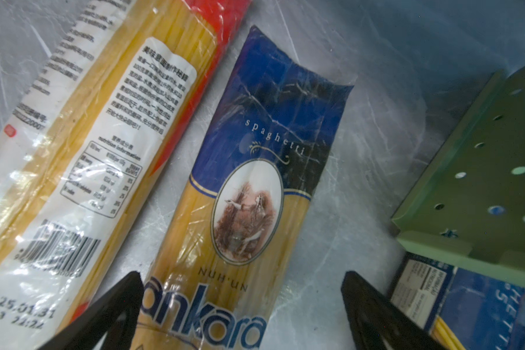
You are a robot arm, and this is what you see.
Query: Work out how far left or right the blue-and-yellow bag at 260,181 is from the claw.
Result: 10 millimetres right.
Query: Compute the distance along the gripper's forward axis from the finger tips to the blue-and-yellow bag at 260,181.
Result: 36 millimetres.
